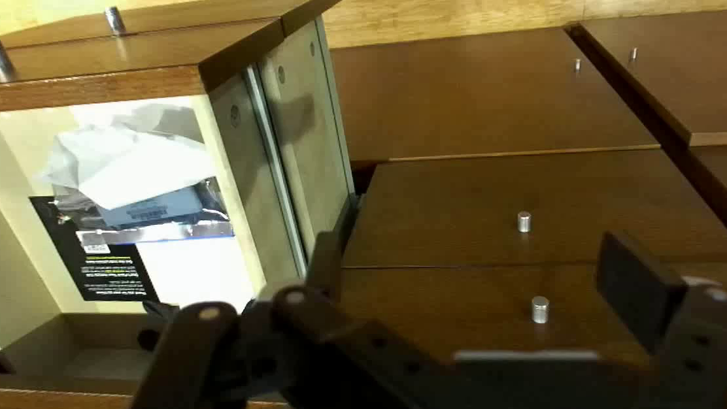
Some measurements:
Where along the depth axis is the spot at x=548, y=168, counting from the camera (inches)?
Roughly 21.5 in.

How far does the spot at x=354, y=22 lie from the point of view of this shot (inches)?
Roughly 48.1 in.

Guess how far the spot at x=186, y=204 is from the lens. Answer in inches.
Roughly 15.6 in.

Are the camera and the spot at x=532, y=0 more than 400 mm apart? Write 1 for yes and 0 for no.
1

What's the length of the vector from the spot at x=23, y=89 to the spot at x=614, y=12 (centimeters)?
Roughly 121.1 cm.

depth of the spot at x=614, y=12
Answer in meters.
Roughly 1.102 m.

